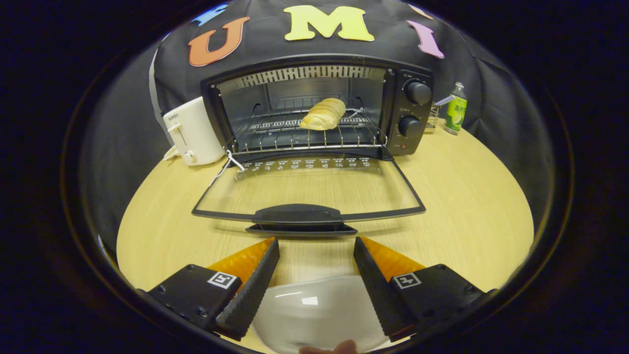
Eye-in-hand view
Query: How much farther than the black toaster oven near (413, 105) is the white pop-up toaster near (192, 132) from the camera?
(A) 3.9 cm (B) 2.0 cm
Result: A
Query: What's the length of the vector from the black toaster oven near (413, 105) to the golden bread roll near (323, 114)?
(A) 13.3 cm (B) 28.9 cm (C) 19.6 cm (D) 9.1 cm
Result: A
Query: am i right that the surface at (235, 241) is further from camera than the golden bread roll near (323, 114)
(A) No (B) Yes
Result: A
